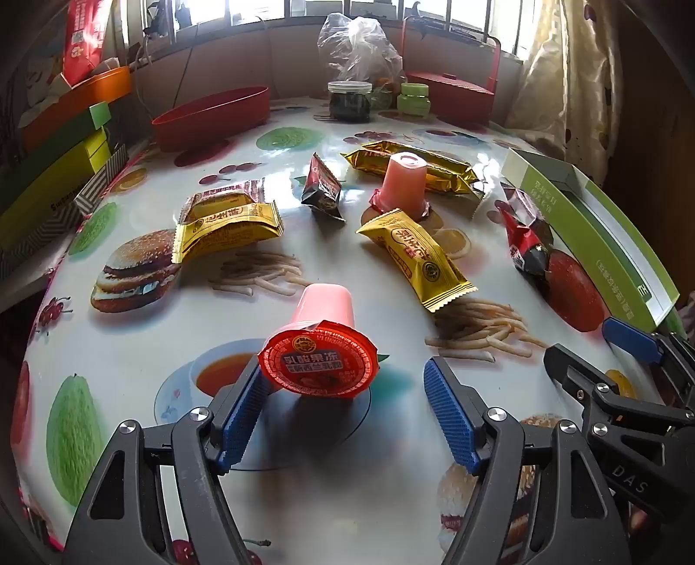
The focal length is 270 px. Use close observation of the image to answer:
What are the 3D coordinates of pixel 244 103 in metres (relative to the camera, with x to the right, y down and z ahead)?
(-0.148, -0.278, 0.301)

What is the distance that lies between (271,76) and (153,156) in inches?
13.59

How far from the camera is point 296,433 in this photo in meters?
0.10

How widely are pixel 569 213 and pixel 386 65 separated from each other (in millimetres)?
432

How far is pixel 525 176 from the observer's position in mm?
219

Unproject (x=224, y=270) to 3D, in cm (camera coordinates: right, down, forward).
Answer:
(-7.9, -1.4, 16.2)

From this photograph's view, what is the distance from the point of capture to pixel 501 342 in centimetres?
13.2

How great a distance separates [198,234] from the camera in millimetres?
158

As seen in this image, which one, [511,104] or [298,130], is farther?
[511,104]

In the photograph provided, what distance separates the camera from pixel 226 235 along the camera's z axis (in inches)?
6.38

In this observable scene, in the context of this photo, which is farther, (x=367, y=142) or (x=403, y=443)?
(x=367, y=142)

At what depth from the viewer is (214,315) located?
0.462 ft

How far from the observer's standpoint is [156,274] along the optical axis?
0.16 m

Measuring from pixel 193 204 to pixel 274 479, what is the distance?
0.20 m

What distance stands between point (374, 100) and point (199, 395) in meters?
0.51

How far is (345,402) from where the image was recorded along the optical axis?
0.12 m

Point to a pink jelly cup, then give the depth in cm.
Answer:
[321,343], 9.2 cm

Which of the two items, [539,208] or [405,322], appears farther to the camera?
[539,208]
